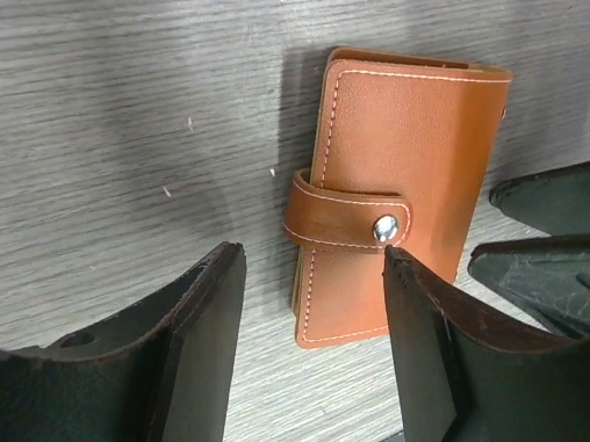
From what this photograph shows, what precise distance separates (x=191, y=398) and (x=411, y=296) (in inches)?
2.00

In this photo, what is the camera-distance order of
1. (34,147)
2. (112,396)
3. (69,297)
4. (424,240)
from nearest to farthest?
(112,396)
(34,147)
(69,297)
(424,240)

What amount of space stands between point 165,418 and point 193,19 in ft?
0.330

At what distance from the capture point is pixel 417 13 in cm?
14.8

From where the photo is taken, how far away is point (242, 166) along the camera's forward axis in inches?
5.88

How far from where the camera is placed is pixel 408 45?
0.500 feet

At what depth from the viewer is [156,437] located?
0.229 feet

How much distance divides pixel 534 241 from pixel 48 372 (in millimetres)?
150

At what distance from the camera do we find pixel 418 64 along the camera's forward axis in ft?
0.486

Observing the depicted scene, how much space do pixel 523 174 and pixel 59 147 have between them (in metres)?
0.186

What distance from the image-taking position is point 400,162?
0.483 ft

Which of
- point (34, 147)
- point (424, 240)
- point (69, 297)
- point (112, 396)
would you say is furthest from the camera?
point (424, 240)

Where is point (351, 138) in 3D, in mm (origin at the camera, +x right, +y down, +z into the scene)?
(17, -25, 138)

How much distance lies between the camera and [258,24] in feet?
0.431

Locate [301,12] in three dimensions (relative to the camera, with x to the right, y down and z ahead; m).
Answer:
(0.002, -0.063, 0.134)

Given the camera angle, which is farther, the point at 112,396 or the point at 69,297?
the point at 69,297

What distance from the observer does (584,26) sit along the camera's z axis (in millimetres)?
178

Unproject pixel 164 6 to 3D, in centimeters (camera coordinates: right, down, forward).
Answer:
(-3.5, -5.7, 12.1)

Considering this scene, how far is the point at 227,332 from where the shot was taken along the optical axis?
12.1cm

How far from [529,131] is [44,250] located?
0.625 feet

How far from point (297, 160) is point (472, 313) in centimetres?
8.7

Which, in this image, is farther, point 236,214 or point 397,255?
point 236,214

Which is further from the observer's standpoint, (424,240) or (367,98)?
(424,240)
